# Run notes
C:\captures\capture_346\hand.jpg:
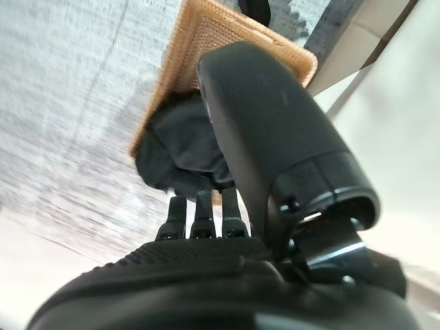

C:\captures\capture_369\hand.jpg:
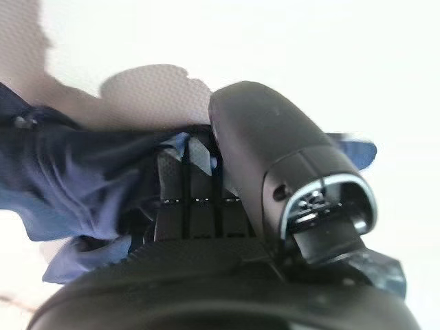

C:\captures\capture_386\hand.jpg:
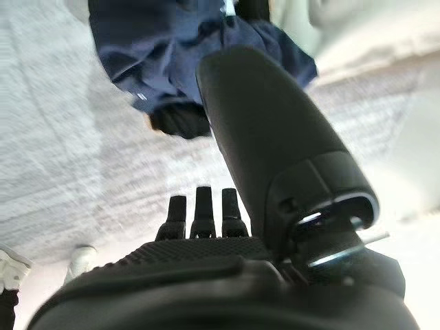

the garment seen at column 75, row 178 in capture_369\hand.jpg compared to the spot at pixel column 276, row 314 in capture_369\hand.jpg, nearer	The spot at pixel column 276, row 314 in capture_369\hand.jpg.
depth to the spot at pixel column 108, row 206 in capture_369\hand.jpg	0.130 m.
